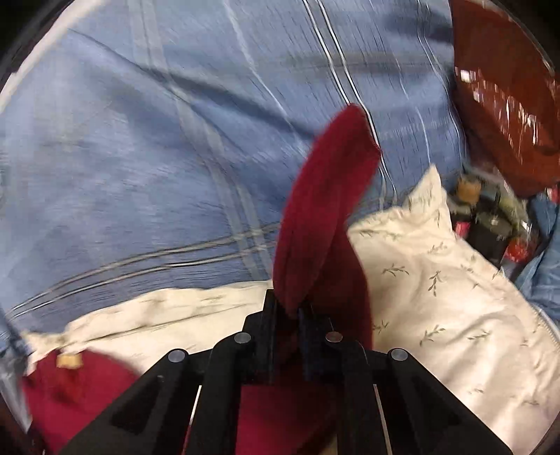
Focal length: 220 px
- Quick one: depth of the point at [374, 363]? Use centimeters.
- 6.5 cm
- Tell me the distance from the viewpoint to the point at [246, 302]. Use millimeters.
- 194 mm
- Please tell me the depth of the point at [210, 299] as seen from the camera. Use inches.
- 7.7 in
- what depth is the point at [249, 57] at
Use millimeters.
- 127 mm
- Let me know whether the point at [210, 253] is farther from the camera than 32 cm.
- no
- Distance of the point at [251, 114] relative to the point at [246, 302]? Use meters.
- 0.162 m
